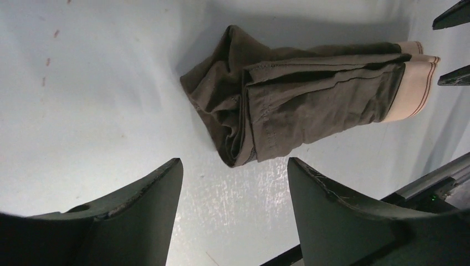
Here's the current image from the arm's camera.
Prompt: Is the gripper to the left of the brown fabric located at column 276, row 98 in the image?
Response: yes

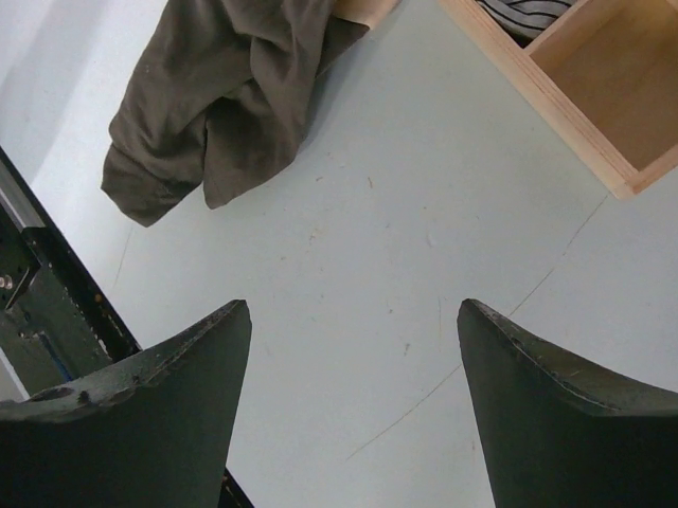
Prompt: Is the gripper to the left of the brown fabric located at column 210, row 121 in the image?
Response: no

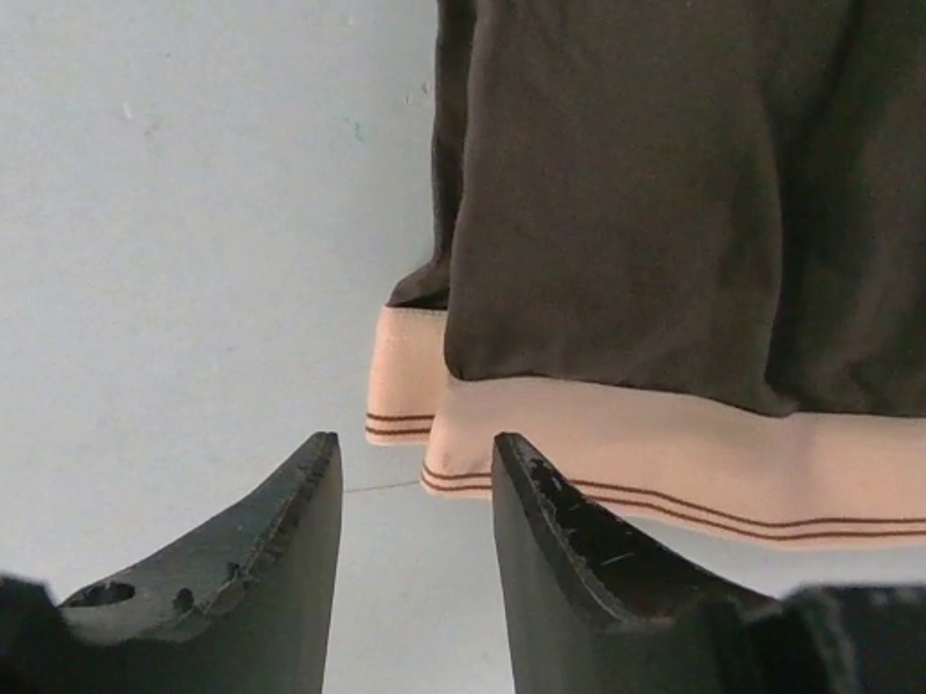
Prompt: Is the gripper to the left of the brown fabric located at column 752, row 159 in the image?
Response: yes

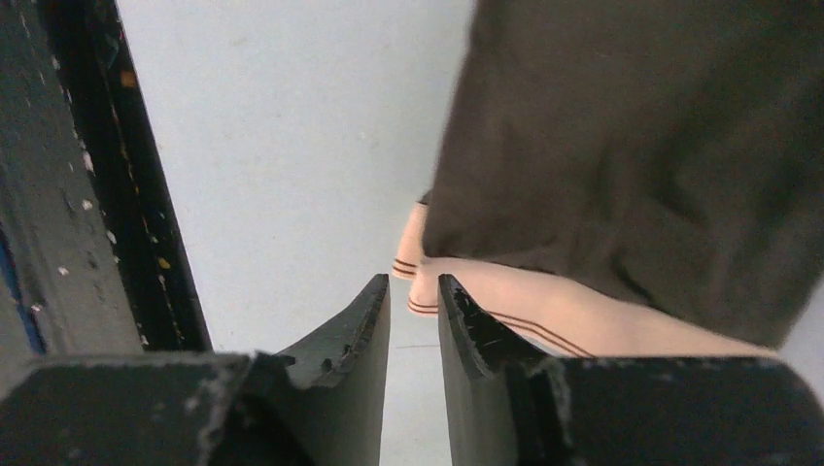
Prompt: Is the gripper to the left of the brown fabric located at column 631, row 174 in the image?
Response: yes

